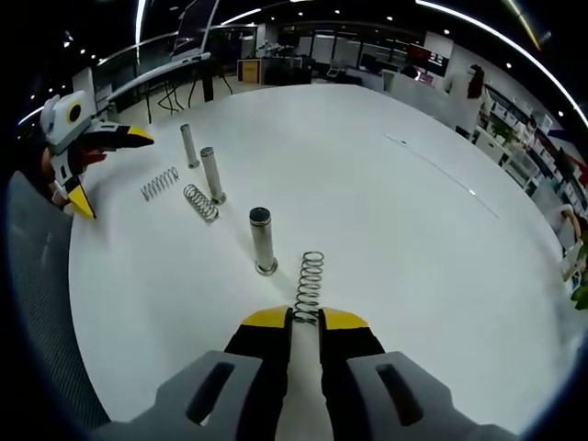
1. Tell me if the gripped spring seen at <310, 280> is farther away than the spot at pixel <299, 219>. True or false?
False
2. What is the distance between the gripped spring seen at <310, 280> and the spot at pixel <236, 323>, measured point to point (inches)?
2.5 in
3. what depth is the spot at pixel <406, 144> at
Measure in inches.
13.1 in
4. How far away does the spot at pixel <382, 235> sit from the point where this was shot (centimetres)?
17.4 cm
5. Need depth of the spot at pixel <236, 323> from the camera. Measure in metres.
0.114 m
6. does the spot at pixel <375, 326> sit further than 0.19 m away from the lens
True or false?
False
